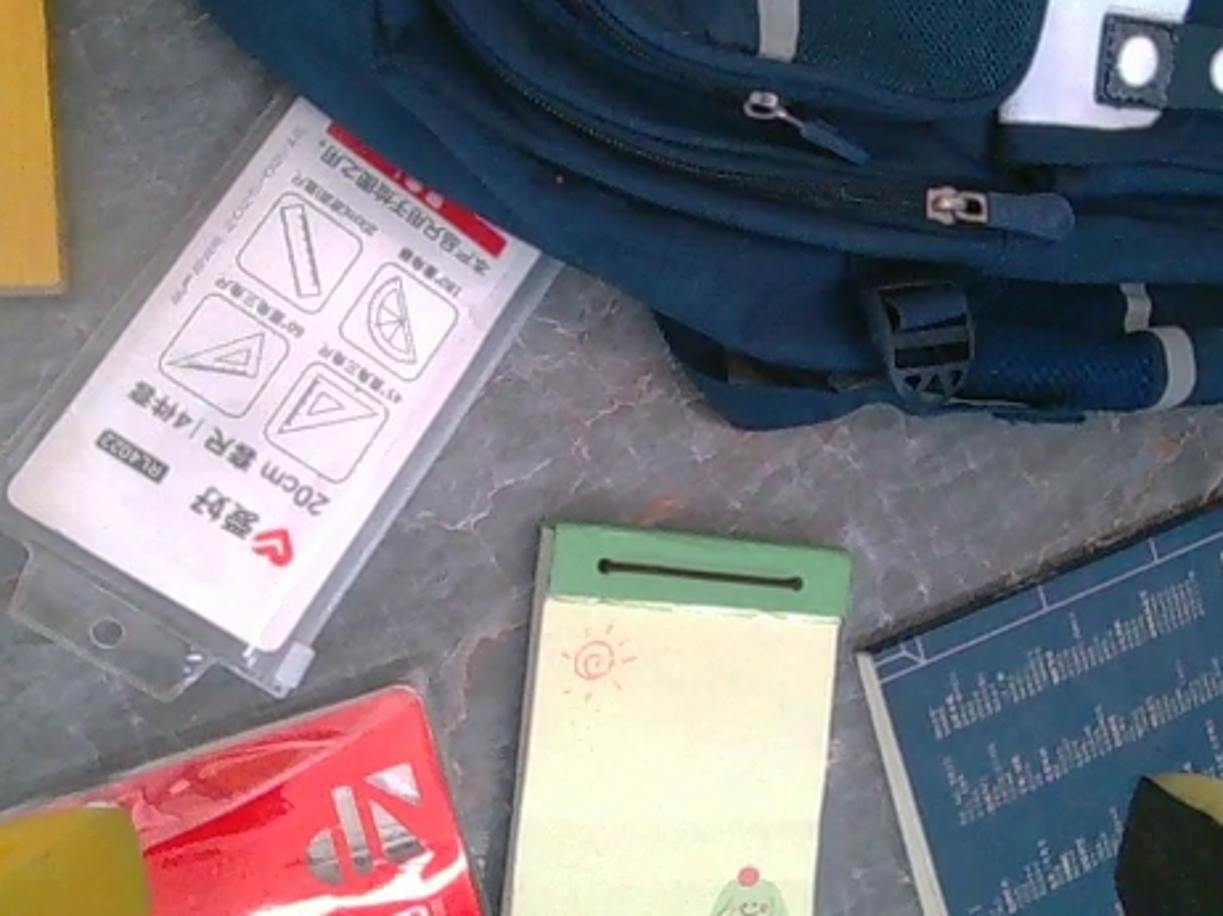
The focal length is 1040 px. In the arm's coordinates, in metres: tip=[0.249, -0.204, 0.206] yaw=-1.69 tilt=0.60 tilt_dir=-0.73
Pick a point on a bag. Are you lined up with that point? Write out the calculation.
Bag: pixel (1007, 112)
Spot straight below the gripper: (367, 606)
Gap right in the picture ≈ 0.172 m
Gap up in the picture ≈ 0.133 m
Picture right, in the arm's axes = (cos(yaw), sin(yaw)) = (cos(-1.69), sin(-1.69)) = (-0.119, -0.993)
Picture up, in the arm's axes = (-sin(yaw), cos(yaw)) = (0.993, -0.119)
Move = gap right × picture right + gap up × picture up = 0.172 × (-0.119, -0.993) + 0.133 × (0.993, -0.119) = (0.112, -0.187) m
Target = tip + move = (0.249, -0.204) + (0.112, -0.187) = (0.361, -0.391) m
Distance to move = √(0.112² + (-0.187)²) = 0.218 m
Lined up (within 0.02 m)? 0.218 ≥ 0.02, so no
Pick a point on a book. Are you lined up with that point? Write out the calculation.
Book: pixel (684, 663)
Spot straight below the gripper: (367, 606)
Gap right in the picture ≈ 0.084 m
Gap up in the picture ≈ -0.019 m
Picture right, in the arm's axes = (cos(yaw), sin(yaw)) = (cos(-1.69), sin(-1.69)) = (-0.119, -0.993)
Picture up, in the arm's axes = (-sin(yaw), cos(yaw)) = (0.993, -0.119)
Move = gap right × picture right + gap up × picture up = 0.084 × (-0.119, -0.993) + (-0.019) × (0.993, -0.119) = (-0.029, -0.081) m
Target = tip + move = (0.249, -0.204) + (-0.029, -0.081) = (0.220, -0.285) m
Distance to move = √((-0.029)² + (-0.081)²) = 0.086 m
Lined up (within 0.02 m)? 0.086 ≥ 0.02, so no
